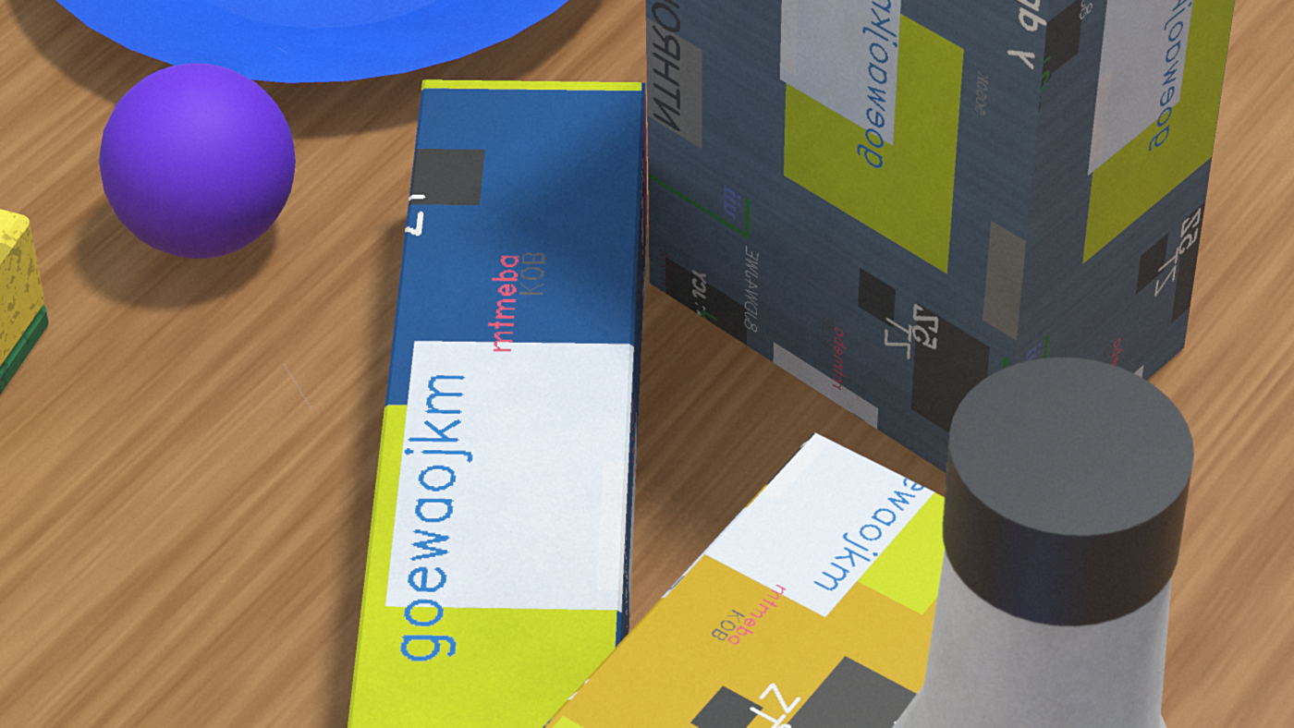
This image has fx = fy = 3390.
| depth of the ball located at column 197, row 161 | 0.74 meters |
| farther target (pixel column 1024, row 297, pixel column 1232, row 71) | pixel column 1232, row 71 |
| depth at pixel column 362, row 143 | 0.80 meters |
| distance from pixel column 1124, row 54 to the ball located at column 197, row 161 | 0.21 meters |
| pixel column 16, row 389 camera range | 0.75 meters |
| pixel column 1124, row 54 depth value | 0.65 meters |
